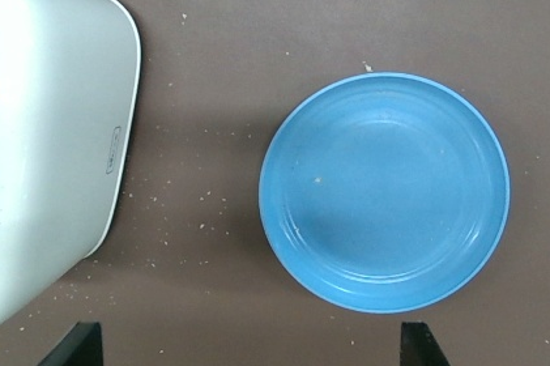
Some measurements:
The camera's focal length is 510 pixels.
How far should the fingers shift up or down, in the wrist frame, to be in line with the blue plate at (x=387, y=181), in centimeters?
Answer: 0.7 centimeters up
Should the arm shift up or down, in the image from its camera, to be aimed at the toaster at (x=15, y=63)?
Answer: up
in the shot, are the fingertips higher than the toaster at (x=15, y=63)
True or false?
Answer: false
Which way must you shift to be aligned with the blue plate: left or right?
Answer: right
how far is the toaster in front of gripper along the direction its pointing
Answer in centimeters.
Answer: approximately 10.9 centimeters
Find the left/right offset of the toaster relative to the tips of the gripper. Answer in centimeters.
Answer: 13.2 centimeters left
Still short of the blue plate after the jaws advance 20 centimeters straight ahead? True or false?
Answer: true
